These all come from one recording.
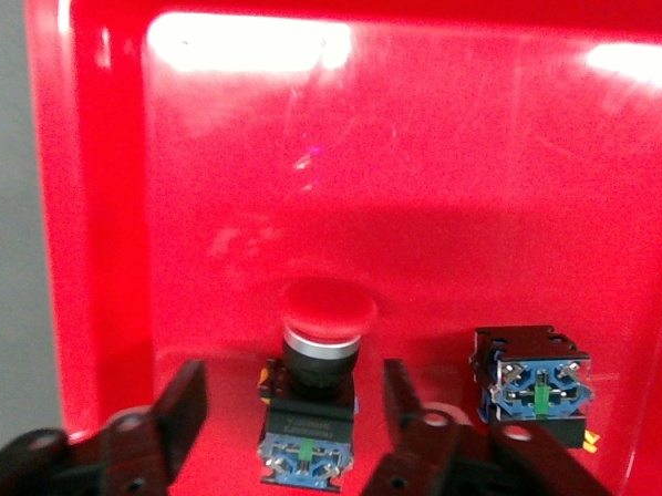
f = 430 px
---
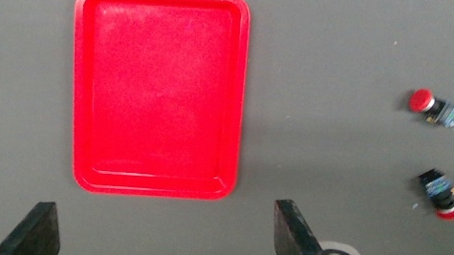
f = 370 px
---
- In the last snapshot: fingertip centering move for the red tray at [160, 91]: left by 41 millimeters; up by 14 millimeters
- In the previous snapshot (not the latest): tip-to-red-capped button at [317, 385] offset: right by 8 millimeters; up by 6 millimeters; back by 3 millimeters
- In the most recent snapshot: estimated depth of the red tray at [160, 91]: 605 millimeters
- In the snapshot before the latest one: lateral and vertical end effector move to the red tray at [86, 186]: left by 71 millimeters; up by 80 millimeters
